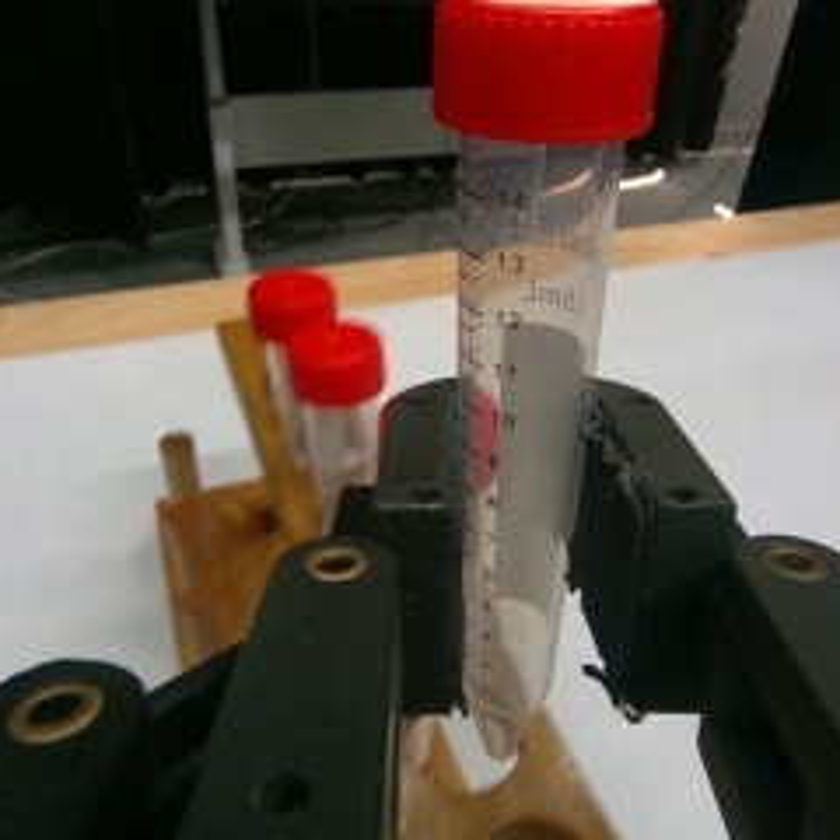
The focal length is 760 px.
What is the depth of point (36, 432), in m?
0.33
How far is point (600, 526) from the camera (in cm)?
8.7
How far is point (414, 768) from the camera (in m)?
0.13
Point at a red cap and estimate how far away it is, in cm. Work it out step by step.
Position in the image: (544, 61)
Endpoints: (435, 71), (656, 71)
Apparent size = 656 - 435 = 221 px
Actual size: about 1.9 cm
Depth = focal length * actual size / apparent size = 760 * 1.9 / 221 = 6.5 cm
